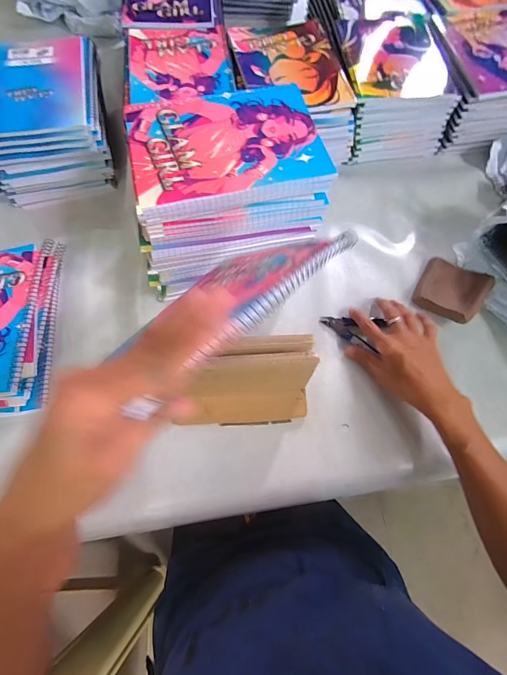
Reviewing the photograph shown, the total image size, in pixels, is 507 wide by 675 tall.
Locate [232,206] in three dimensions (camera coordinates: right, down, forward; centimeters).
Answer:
(-2.2, -13.4, 33.4)

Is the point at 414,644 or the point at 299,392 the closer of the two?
the point at 414,644

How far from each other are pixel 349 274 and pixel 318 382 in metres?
0.178

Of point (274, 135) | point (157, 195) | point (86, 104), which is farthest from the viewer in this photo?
point (86, 104)

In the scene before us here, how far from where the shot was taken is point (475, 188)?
0.567 m

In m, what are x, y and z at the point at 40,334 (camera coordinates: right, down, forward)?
(-0.269, -0.004, 0.415)

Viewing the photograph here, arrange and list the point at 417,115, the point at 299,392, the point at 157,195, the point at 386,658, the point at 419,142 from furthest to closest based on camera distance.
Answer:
the point at 419,142 > the point at 417,115 > the point at 299,392 > the point at 157,195 > the point at 386,658

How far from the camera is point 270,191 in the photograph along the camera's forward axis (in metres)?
0.329

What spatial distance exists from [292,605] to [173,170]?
417mm

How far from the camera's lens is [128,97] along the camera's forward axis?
1.526 ft

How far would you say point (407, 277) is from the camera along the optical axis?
1.646 feet

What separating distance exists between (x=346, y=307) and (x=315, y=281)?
6.1 centimetres

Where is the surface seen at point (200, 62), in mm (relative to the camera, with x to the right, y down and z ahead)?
(-80, -418, 498)

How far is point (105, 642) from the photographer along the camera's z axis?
2.247 ft

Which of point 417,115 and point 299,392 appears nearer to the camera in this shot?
point 299,392

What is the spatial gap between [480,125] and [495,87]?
57 mm

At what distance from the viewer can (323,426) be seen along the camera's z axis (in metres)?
0.408

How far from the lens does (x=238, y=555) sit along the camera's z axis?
16.41 inches

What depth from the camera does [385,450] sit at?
401mm

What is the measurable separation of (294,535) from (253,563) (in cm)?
7.5

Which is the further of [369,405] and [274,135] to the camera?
[369,405]

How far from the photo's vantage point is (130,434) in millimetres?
164

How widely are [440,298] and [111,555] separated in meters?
1.219
